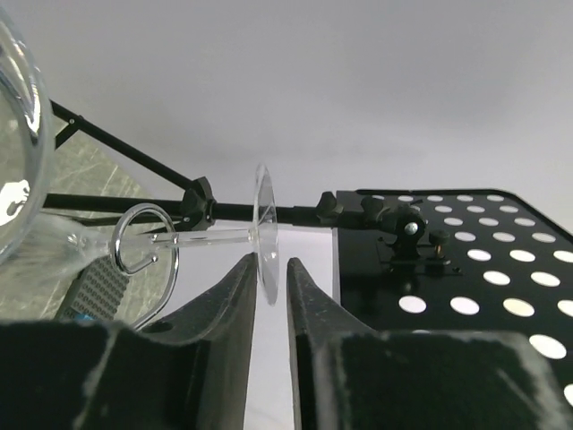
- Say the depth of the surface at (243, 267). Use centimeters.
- 12.0 cm.
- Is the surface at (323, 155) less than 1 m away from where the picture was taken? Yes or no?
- Yes.
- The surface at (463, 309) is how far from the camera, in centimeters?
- 28.9 cm.
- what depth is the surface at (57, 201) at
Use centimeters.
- 40.1 cm.
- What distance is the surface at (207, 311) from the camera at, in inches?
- 3.3 in.
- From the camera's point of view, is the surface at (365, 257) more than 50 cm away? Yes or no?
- No.
